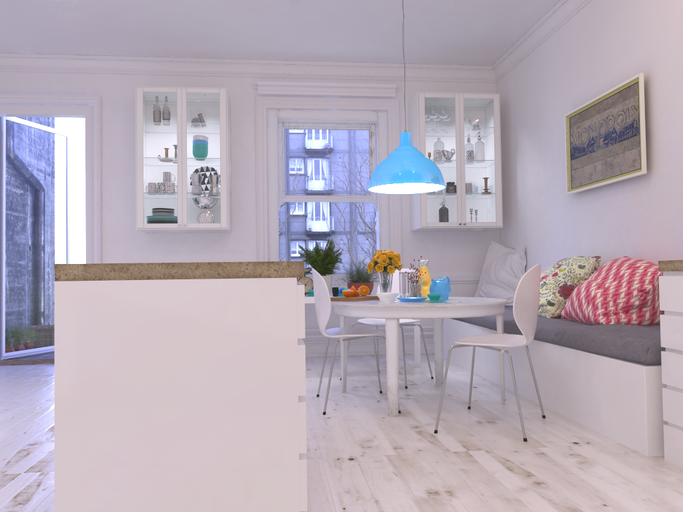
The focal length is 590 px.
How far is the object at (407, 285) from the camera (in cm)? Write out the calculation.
Endpoints: (408, 271), (408, 297)
Physical size ≈ 17.9 cm
Size in pixels = 297 − 271 = 26 px
Distance = focal length × physical size ÷ size in pixels = 590 × 17.9 ÷ 26 = 406.2 cm
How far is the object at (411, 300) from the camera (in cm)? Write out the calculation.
Endpoints: (396, 299), (427, 299)
Physical size ≈ 19.4 cm
Size in pixels = 427 − 396 = 31 px
Distance = focal length × physical size ÷ size in pixels = 590 × 19.4 ÷ 31 = 369.2 cm
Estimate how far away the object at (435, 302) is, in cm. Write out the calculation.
Endpoints: (423, 301), (447, 301)
Physical size ≈ 14.3 cm
Size in pixels = 447 − 423 = 24 px
Distance = focal length × physical size ÷ size in pixels = 590 × 14.3 ÷ 24 = 351.5 cm
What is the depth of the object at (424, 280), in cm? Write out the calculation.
Endpoints: (420, 259), (426, 296)
Physical size ≈ 25.5 cm
Size in pixels = √((426 − 420)² + (296 − 259)²) = 37 px
Distance = focal length × physical size ÷ size in pixels = 590 × 25.5 ÷ 37 = 406.6 cm
